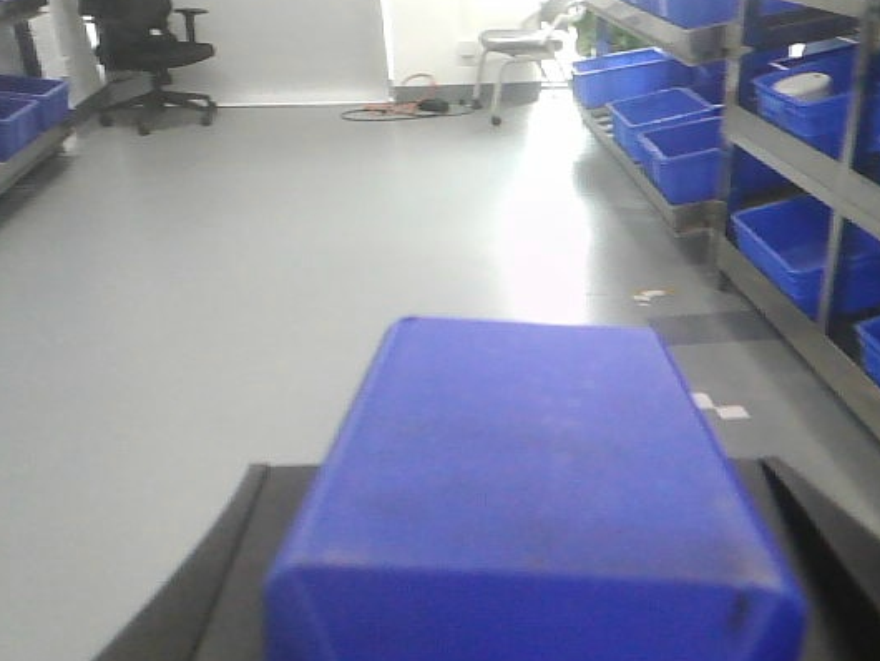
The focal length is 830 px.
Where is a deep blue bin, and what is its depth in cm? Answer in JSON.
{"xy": [527, 535], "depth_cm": 7.6}
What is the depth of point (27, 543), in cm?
157.3
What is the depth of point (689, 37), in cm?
239.1
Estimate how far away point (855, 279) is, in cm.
197.4
